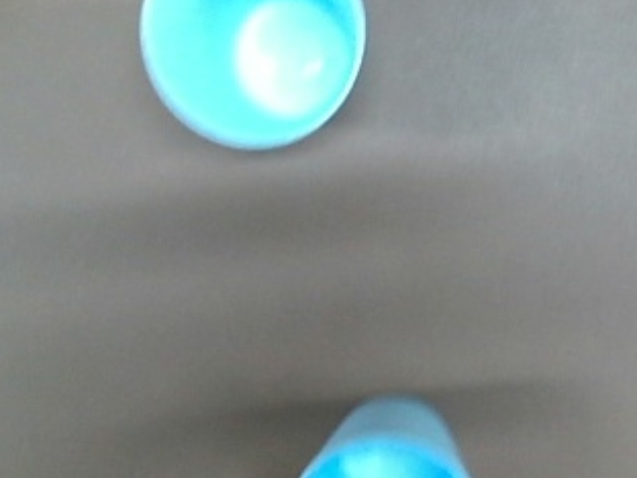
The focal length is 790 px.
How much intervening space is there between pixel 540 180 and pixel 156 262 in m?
0.183

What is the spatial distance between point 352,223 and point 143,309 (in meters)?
0.109

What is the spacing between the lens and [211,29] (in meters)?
0.346

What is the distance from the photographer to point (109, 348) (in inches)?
15.57

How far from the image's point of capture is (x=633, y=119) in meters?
0.344

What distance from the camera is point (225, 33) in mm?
355

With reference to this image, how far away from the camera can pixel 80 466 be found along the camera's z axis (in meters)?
0.407

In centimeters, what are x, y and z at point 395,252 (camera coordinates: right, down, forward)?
(3.6, 0.6, 36.8)

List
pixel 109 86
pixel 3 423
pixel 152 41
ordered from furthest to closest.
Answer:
pixel 3 423, pixel 109 86, pixel 152 41

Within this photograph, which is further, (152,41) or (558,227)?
(558,227)

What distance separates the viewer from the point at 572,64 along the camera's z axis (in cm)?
34.5

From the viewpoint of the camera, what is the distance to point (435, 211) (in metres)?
0.363

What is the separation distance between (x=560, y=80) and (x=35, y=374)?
286 mm

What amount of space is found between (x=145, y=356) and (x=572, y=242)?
0.211 meters

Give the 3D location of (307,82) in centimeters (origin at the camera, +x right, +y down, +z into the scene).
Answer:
(-0.4, -6.8, 36.0)

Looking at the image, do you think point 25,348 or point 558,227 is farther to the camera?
point 25,348

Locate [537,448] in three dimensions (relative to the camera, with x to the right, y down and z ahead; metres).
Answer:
(0.107, 0.102, 0.370)

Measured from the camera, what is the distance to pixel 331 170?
1.207ft

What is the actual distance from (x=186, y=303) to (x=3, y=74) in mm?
130

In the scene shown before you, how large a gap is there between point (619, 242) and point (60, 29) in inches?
10.58

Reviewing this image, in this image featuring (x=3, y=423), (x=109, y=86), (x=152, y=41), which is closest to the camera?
(x=152, y=41)

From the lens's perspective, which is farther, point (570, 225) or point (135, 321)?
point (135, 321)

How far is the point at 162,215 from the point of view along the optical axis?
382mm
